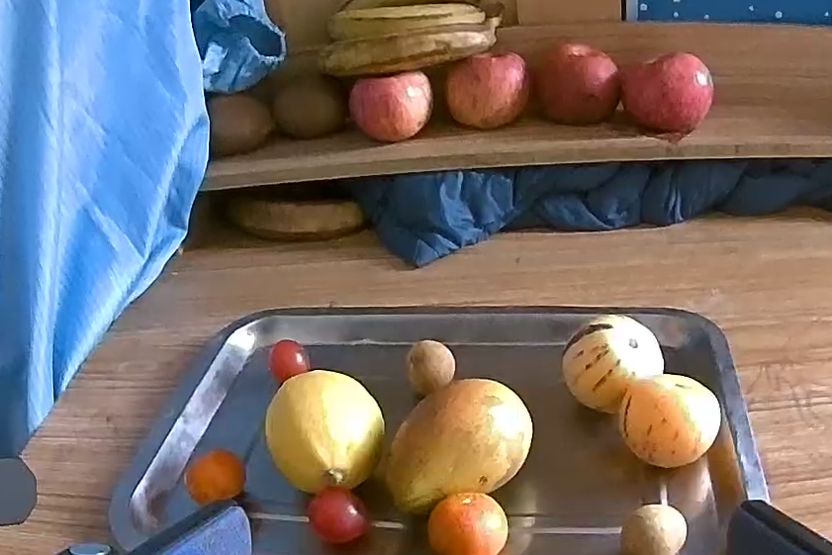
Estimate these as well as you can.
If the mango is to end up where the yellow lemon is now, must it go left or right in the camera view?
=> left
If someone meant to list the mango and the yellow lemon from left to right but mistakenly went right to left, which would they name first, the yellow lemon or the mango?
=> the mango
